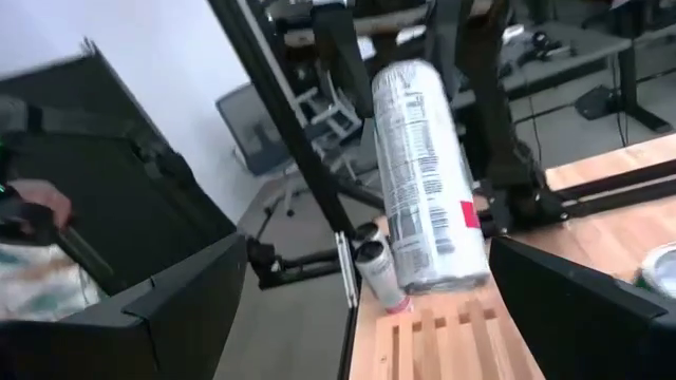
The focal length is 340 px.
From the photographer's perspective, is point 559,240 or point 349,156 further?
point 349,156

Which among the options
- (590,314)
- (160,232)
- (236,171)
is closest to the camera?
(590,314)

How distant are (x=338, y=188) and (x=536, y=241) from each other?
1.268 feet

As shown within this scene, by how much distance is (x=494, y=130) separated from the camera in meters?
0.570

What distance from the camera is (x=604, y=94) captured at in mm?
2456

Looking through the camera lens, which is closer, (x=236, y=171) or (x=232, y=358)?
(x=232, y=358)

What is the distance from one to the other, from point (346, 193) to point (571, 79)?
71.7 centimetres

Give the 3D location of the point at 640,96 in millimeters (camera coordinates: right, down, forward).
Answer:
(2085, -655, 2383)

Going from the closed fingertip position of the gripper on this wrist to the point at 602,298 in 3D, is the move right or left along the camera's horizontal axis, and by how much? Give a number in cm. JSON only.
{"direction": "right", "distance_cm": 4.0}

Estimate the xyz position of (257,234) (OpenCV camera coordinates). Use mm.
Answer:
(-777, 403, 3039)

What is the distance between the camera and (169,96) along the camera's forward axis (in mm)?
2733

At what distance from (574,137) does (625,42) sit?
1.665 meters

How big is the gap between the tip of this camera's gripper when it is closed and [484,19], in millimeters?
287

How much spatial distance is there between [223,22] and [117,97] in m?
1.760

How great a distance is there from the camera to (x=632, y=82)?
7.316 ft

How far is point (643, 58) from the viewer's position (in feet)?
9.011

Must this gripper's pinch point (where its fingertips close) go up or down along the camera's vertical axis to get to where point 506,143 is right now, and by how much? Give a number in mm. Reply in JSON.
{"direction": "up", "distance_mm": 97}

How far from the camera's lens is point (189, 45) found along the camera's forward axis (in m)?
2.954

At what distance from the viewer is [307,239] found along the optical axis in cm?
262.6

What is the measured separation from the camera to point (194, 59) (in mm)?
2997

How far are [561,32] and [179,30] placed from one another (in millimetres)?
2895

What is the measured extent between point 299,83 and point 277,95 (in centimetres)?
302.5

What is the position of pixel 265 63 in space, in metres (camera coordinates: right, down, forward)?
(-0.134, -0.213, 0.579)

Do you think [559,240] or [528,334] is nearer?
[528,334]

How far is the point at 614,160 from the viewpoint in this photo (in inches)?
28.31

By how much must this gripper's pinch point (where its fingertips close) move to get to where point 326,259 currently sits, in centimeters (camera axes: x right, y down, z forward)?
(-5.5, 15.5, 74.3)

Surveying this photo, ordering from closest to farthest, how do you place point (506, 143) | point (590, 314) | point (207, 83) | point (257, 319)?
point (590, 314) < point (506, 143) < point (257, 319) < point (207, 83)
